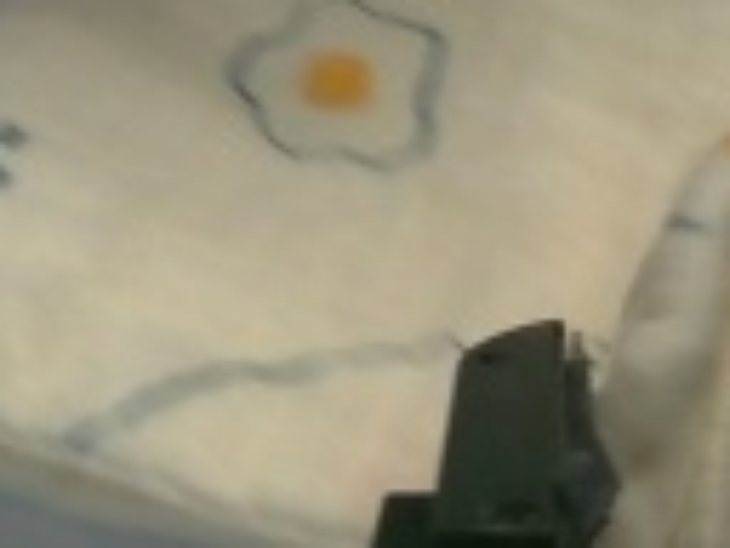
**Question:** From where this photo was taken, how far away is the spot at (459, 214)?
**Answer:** 16.7 centimeters

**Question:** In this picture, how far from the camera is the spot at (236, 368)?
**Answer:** 15.5 centimeters

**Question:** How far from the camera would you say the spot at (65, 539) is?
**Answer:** 16.8 centimeters

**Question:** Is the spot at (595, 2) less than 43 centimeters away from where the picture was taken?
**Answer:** yep

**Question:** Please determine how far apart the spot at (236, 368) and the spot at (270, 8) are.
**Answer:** 6.1 centimeters

